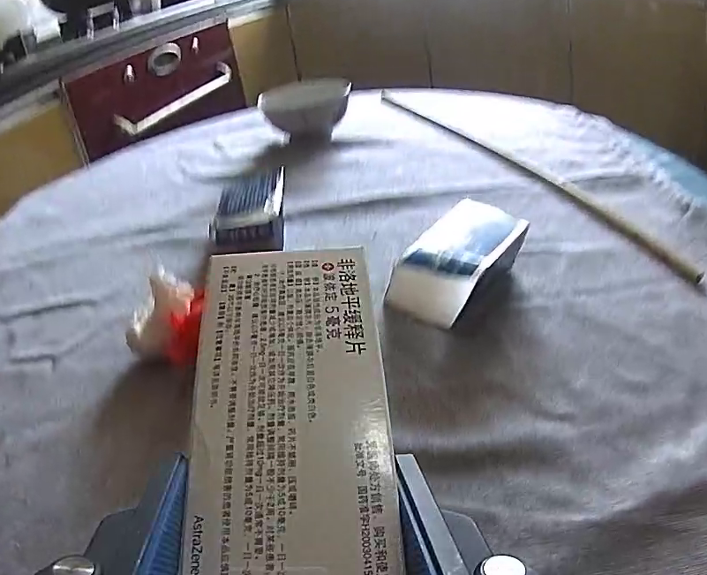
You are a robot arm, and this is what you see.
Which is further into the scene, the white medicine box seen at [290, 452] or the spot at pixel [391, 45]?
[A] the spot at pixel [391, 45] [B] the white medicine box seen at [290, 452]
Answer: [A]
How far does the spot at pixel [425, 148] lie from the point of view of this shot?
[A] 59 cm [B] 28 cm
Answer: [A]
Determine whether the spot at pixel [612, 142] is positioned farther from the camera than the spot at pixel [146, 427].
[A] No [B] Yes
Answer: [B]
